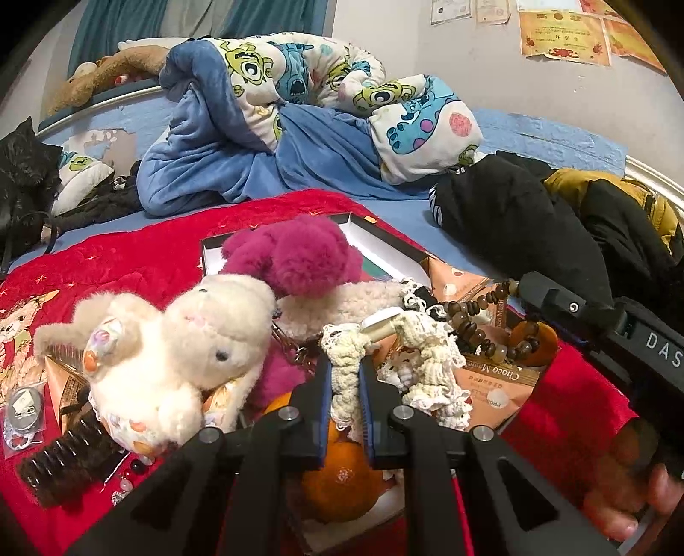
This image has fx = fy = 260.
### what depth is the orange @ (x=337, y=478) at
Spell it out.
Three inches.

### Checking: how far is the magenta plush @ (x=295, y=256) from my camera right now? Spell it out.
Five inches.

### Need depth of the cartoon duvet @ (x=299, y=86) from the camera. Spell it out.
Twenty-six inches.

